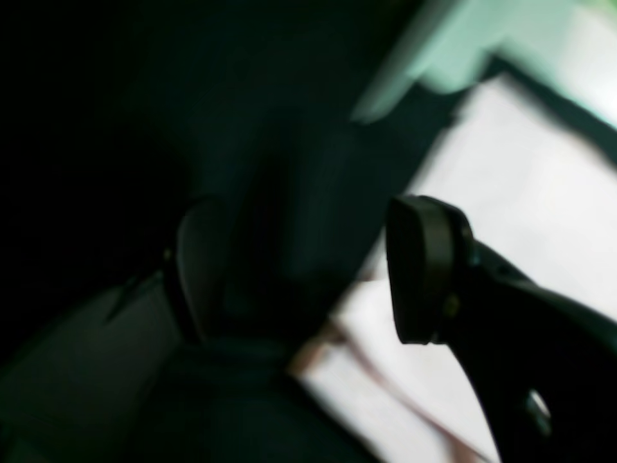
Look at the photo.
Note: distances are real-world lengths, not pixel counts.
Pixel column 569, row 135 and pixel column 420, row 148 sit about 19.6 centimetres from each other.
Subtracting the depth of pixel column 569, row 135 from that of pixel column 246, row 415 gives -18.1 centimetres.
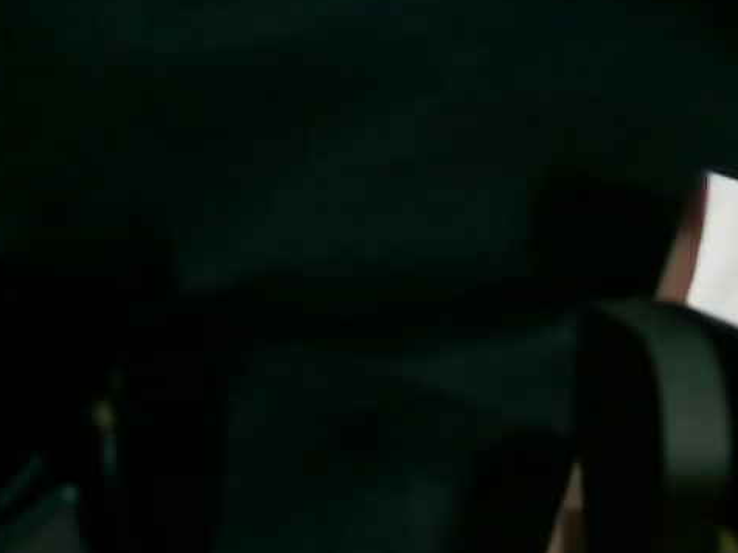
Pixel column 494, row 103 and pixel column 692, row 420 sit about 12.6 centimetres from each other.
